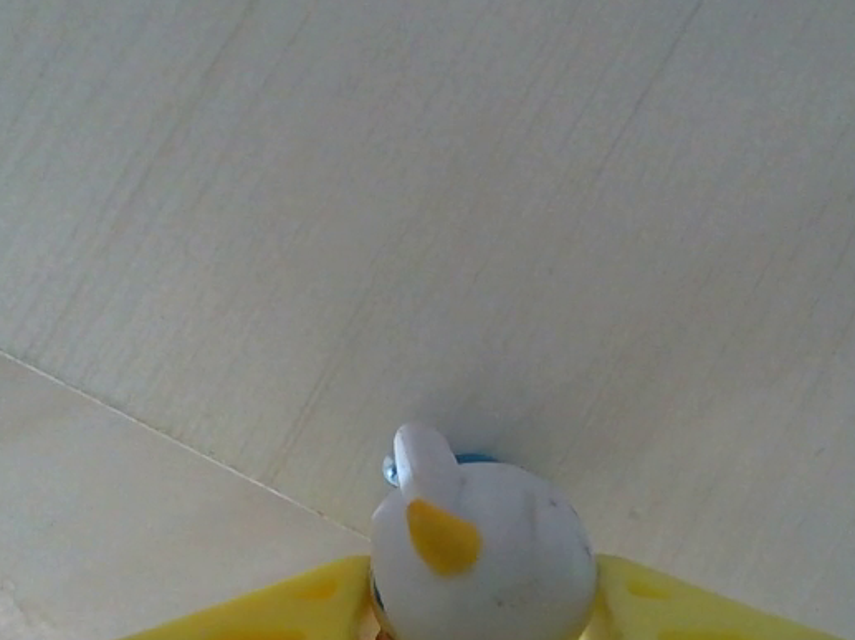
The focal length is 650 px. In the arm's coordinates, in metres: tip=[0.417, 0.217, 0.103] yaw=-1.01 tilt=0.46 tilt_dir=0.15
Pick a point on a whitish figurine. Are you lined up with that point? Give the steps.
Whitish figurine: pixel (487, 573)
Spot straight below the gripper: (482, 582)
Error right in the image ≈ -0.003 m
Error up in the image ≈ 0.008 m
Image right, in the arm's axes = (cos(yaw), sin(yaw)) = (cos(-1.01), sin(-1.01)) = (0.532, -0.847)
Image up, in the arm's axes = (-sin(yaw), cos(yaw)) = (0.847, 0.532)
Move = error right × image right + error up × image up = -0.003 × (0.532, -0.847) + 0.008 × (0.847, 0.532) = (0.005, 0.007) m
Target = tip + move = (0.417, 0.217) + (0.005, 0.007) = (0.422, 0.224) m
Distance to move = √(0.005² + 0.007²) = 0.009 m
Lined up (within 0.02 m)? 0.009 < 0.02, so yes
